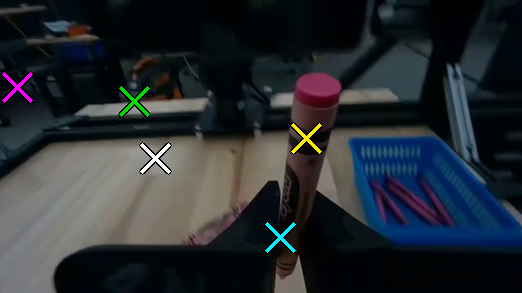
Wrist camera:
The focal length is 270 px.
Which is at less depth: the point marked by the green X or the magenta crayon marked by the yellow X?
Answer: the magenta crayon marked by the yellow X
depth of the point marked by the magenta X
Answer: around 3.28 m
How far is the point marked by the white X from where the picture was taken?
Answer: around 0.44 m
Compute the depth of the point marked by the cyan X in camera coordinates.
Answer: around 0.08 m
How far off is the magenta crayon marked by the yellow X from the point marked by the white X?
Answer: around 0.43 m
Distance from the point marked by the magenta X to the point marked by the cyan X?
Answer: around 4.52 m
